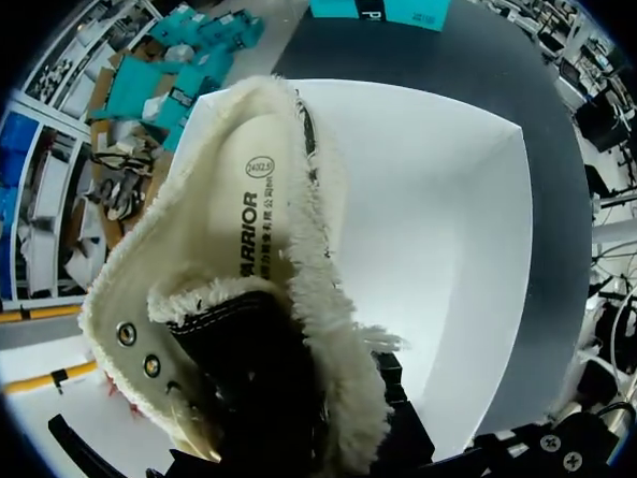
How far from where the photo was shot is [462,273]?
229 mm

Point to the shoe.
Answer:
[241, 308]

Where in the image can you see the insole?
[255,217]

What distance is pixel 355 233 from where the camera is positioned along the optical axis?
0.27 meters

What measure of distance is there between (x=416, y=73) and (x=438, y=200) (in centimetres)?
23.1

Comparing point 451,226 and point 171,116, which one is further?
point 171,116

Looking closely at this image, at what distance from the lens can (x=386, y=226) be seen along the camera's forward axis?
264 millimetres

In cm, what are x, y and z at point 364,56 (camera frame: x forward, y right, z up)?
(29.7, 7.8, 32.2)

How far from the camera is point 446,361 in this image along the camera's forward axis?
0.21m

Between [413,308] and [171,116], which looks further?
[171,116]

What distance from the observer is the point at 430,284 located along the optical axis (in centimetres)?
24.8

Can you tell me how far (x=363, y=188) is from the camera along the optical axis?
272 millimetres

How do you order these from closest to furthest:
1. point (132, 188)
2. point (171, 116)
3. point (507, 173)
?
point (507, 173)
point (171, 116)
point (132, 188)

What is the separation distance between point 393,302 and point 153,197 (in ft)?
4.82

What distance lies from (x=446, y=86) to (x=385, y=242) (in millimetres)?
291

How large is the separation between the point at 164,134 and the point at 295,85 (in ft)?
3.82

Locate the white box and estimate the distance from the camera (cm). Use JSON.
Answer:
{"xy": [457, 255], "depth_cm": 24.3}

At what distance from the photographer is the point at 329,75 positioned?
30.2 centimetres

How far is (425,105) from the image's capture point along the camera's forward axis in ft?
0.47

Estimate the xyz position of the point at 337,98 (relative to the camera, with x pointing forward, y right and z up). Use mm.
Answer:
(160, 15, 116)
